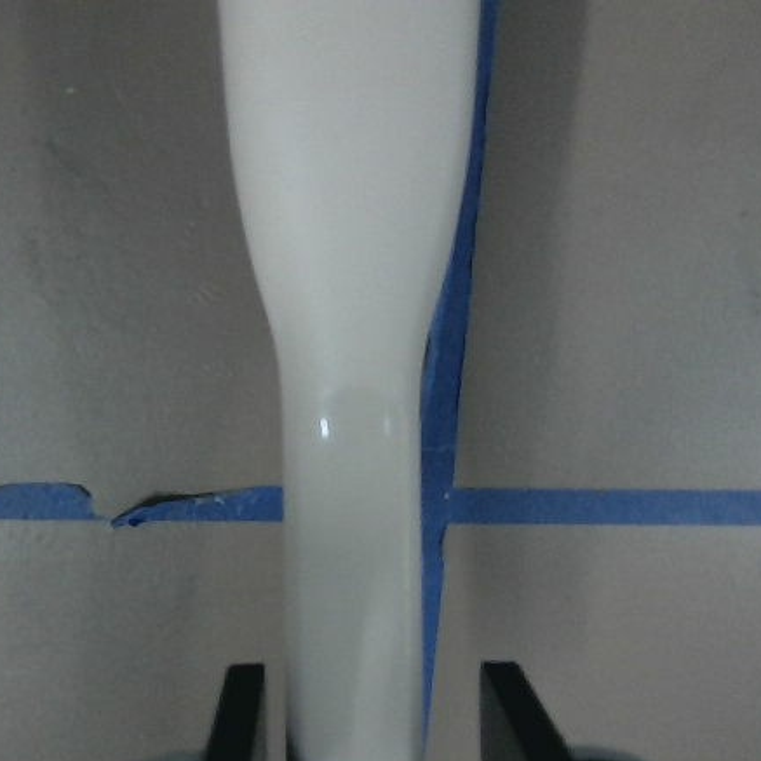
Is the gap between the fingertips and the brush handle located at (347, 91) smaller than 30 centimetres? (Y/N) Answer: Y
